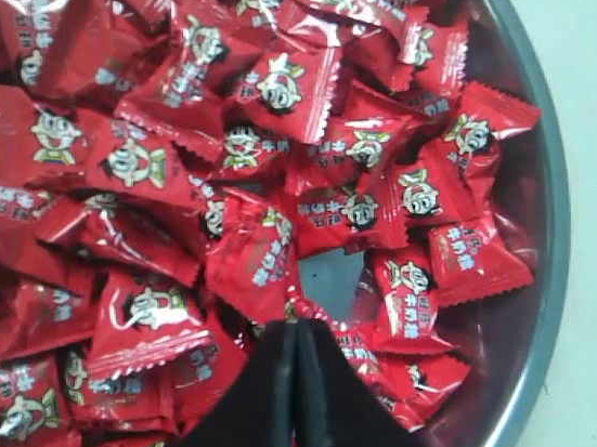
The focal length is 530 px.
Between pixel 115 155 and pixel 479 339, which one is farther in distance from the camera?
pixel 479 339

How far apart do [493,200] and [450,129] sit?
31 millimetres

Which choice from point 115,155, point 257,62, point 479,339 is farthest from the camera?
point 479,339

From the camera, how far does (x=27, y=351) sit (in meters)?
0.141

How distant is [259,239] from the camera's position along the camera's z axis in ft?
0.488

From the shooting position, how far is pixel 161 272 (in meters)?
0.145

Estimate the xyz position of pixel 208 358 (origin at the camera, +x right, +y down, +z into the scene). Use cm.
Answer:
(-2.6, 3.9, 15.6)

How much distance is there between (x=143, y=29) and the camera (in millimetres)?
148

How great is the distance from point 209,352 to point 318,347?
6.5 cm

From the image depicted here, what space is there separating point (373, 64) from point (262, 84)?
0.037 metres

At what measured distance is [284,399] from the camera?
83 millimetres

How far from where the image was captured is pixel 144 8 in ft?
0.476

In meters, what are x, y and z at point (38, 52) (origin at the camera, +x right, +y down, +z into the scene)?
(-0.070, -0.046, 0.144)

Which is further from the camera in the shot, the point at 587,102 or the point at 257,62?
the point at 587,102

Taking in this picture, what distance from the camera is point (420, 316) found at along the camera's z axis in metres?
0.177

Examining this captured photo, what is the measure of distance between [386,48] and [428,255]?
7.3 centimetres

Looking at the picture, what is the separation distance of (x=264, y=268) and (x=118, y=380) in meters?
0.050

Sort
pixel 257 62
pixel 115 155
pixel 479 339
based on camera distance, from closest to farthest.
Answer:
pixel 115 155 < pixel 257 62 < pixel 479 339

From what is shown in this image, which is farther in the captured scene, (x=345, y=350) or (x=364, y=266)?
(x=364, y=266)

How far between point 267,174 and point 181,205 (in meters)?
0.039

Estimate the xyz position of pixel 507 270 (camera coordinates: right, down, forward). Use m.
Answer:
(0.067, 0.015, 0.172)

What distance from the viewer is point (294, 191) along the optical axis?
0.165 metres

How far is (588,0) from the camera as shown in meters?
0.229
